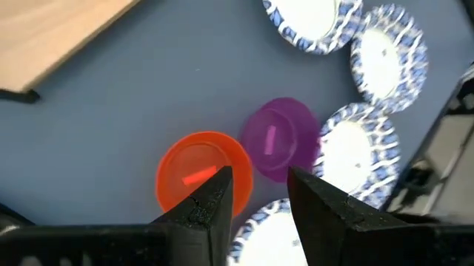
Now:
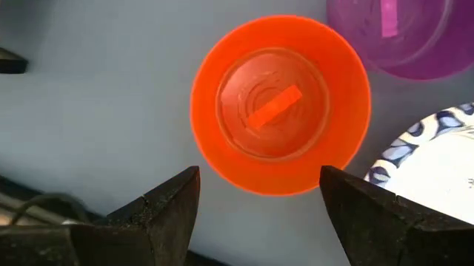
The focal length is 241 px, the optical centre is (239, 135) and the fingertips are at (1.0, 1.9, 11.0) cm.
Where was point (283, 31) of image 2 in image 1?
[216, 138]
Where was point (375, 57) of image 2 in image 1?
[258, 162]
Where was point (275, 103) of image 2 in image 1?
[202, 173]
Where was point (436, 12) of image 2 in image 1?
[288, 151]
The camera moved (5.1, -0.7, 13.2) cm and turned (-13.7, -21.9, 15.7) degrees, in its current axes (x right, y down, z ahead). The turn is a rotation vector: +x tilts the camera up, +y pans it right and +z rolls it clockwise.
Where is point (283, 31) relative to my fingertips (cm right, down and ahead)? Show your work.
In image 1: (216, 138)
Lens distortion: small
With the camera's turn undone = (216, 138) rotated by (13.7, 21.9, -15.7) degrees = (303, 72)
Parallax in y = 72 - 31 = 41 px
Pixels from centre = 72 - 135 = -63 px
Depth = (focal length * move down - pixels from centre * move ahead) / parallax = (241 * (-0.7) - (-63) * 13.2) / 41 = (-168.7 - (-831.6)) / 41 = 662.9 / 41 = 16.2 cm
Right of the camera = (x - centre x) * depth / focal length = (283 - 239) * 16.2 / 241 = 3.0 cm
Down from the camera = (y - centre y) * depth / focal length = (31 - 135) * 16.2 / 241 = -7.0 cm
Offset = (right, down, depth) - fingertips = (3.0, -7.0, 16.2) - (1.0, 1.9, 11.0) = (2.0, -8.9, 5.2) cm
If I closed now, would that point be between the fingertips? no
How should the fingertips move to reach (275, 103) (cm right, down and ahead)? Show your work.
In image 1: (202, 173)
Lens distortion: small
With the camera's turn undone = (202, 173) rotated by (13.7, 21.9, -15.7) degrees = (298, 111)
Parallax in x = 298 - 275 = 23 px
Pixels from centre = 298 - 239 = 59 px
Depth = (focal length * move right - pixels from centre * move ahead) / parallax = (241 * 5.1 - 59 * 13.2) / 23 = (1229.1 - 778.8) / 23 = 450.3 / 23 = 19.6 cm
Right of the camera = (x - centre x) * depth / focal length = (275 - 239) * 19.6 / 241 = 2.9 cm
Down from the camera = (y - centre y) * depth / focal length = (103 - 135) * 19.6 / 241 = -2.6 cm
Offset = (right, down, depth) - fingertips = (2.9, -2.6, 19.6) - (1.0, 1.9, 11.0) = (1.9, -4.5, 8.6) cm
If I closed now, would that point be between the fingertips? no
